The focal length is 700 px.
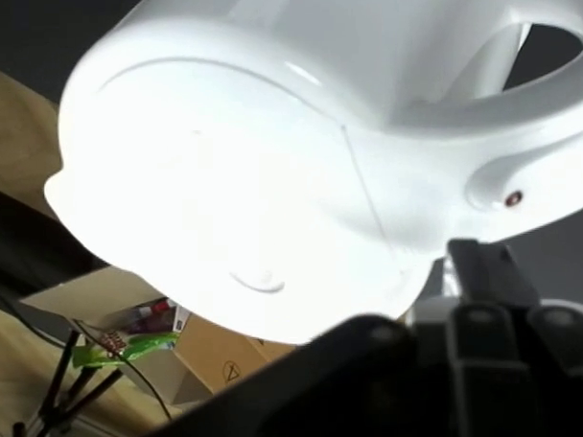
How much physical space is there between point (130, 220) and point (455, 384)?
15.4cm

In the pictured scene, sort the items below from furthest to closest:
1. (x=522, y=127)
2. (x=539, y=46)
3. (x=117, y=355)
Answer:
(x=117, y=355) → (x=539, y=46) → (x=522, y=127)

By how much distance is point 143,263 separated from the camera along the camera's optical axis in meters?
0.243

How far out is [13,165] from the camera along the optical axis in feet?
6.144

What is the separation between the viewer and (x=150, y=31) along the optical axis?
18.7 cm

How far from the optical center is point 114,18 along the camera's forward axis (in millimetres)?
416

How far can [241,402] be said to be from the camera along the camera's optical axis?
4.06 inches

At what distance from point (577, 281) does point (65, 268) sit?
163.7 cm

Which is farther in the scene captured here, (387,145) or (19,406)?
(19,406)

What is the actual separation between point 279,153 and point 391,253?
0.139ft

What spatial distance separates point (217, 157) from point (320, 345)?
3.66 inches

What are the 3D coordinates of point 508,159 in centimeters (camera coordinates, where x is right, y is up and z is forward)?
(5.6, 1.5, 17.8)

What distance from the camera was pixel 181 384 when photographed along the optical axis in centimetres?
163.7

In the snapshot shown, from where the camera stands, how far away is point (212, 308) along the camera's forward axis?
0.810ft

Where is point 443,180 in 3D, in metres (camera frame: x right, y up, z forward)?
(0.040, 0.010, 0.183)

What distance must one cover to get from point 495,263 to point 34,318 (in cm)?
206.3

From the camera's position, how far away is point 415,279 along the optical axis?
0.675ft

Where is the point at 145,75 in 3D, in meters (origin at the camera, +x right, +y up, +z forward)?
(-0.039, 0.038, 0.193)

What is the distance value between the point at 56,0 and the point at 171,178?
10.30 inches

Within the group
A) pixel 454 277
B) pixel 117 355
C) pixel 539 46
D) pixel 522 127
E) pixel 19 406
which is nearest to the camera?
pixel 454 277

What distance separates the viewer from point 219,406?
0.102 meters

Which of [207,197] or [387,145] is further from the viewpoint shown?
[207,197]

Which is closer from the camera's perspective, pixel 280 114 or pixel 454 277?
pixel 454 277
